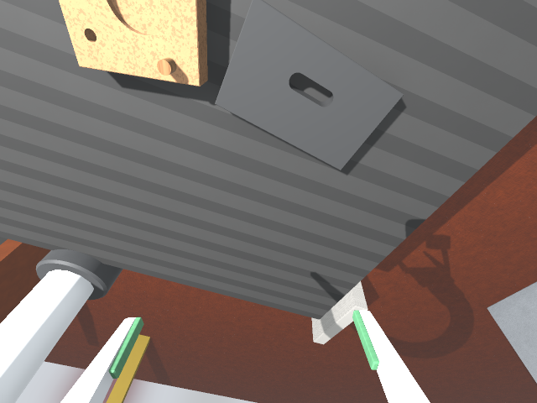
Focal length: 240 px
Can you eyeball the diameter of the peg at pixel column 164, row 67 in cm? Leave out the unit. 0.8
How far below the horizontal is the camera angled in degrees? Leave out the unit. 52
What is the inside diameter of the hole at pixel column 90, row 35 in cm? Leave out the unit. 0.7
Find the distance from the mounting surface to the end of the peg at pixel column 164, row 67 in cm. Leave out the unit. 0.9
